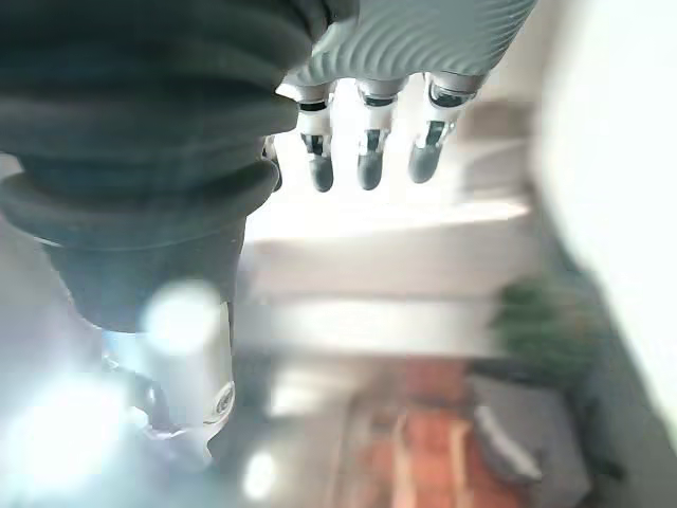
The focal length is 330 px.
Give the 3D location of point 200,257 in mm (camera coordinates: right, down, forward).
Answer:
(-28, -3, 77)

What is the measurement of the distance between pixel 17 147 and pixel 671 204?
3.286 feet

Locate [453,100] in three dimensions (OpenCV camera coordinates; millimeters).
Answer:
(60, -78, 152)

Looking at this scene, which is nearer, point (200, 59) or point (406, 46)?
point (200, 59)

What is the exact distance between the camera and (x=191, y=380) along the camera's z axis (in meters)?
0.109

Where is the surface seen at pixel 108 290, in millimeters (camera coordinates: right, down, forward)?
(-51, 5, 80)

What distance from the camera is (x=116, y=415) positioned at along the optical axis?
209mm

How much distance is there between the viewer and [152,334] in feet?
0.297

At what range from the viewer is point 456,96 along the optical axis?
14.1cm

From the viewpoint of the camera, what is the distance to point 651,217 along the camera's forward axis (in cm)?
75.0

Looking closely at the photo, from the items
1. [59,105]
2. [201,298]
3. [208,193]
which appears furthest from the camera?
[201,298]

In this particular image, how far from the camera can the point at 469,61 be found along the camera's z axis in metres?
0.089

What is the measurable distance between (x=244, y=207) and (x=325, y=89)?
0.388ft

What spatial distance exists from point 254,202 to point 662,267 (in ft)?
3.268

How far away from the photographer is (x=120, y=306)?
83 millimetres

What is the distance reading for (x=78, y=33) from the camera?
39 mm

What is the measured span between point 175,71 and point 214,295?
55 millimetres

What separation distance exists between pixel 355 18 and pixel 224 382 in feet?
0.407

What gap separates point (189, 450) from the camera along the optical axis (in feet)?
0.716

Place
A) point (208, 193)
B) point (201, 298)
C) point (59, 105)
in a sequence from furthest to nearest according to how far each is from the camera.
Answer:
1. point (201, 298)
2. point (208, 193)
3. point (59, 105)

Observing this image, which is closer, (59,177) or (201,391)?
(59,177)

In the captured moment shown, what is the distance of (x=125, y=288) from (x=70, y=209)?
2.6 cm

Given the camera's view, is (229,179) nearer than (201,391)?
Yes
